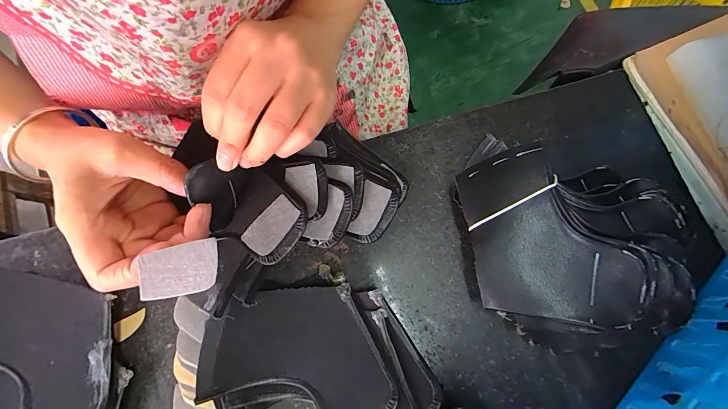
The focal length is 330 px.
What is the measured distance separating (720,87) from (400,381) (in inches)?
15.35

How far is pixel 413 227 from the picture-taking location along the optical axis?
0.265 m

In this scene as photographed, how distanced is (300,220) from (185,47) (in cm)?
11.8

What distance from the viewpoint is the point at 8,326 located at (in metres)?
0.222

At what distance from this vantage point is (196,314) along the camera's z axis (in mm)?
243

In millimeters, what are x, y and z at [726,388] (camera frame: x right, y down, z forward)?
(173, 88, 155)

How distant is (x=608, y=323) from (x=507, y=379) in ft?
0.267

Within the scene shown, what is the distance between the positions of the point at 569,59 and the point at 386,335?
0.378 meters

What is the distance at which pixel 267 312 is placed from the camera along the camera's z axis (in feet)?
0.774

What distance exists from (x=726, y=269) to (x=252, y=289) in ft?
1.078

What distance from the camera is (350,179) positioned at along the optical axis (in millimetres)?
244

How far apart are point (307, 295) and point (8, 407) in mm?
203

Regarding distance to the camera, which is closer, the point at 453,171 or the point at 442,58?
the point at 453,171

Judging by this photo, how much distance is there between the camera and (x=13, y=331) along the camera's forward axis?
0.222m

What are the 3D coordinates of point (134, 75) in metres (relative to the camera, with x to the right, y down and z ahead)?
(-0.149, -0.084, 0.211)

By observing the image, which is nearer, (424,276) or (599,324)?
(599,324)

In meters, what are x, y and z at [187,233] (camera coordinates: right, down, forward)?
(-0.110, 0.018, 0.203)

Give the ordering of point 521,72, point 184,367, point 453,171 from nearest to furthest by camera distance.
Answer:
point 184,367, point 453,171, point 521,72

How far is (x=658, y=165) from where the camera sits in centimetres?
27.3

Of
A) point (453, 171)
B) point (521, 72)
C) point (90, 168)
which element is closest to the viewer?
point (90, 168)

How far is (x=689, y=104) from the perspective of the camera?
0.302m

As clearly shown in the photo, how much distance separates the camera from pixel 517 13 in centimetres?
125.0

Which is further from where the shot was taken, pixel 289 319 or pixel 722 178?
pixel 722 178
